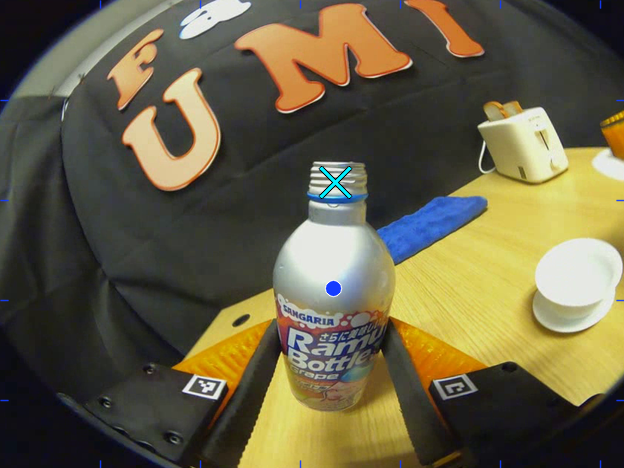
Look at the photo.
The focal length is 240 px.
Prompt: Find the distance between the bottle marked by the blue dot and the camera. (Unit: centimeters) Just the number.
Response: 9.2

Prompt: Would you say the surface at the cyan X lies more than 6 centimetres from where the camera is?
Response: Yes

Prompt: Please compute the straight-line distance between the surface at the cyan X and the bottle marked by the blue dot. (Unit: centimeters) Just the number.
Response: 4.9

